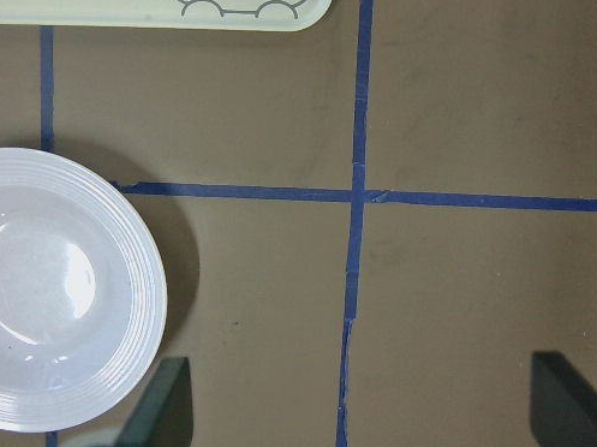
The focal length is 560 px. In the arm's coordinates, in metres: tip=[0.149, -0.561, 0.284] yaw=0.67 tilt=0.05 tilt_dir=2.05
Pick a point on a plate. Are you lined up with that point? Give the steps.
Plate: at (47, 286)
Going straight down, the gripper lands at: (329, 215)
Error right in the image ~ -0.227 m
Error up in the image ~ -0.051 m
Image right, in the arm's axes = (cos(yaw), sin(yaw)) = (cos(0.67), sin(0.67)) = (0.784, 0.621)
Image up, in the arm's axes = (-sin(yaw), cos(yaw)) = (-0.621, 0.784)
Move = error right * image right + error up * image up = -0.227 * (0.784, 0.621) + (-0.051) * (-0.621, 0.784) = (-0.146, -0.181) m
Target = tip + move = (0.149, -0.561) + (-0.146, -0.181) = (0.003, -0.742) m
Distance to move = sqrt((-0.146)**2 + (-0.181)**2) = 0.233 m
Lined up (within 0.02 m)? 0.233 >= 0.02, so no
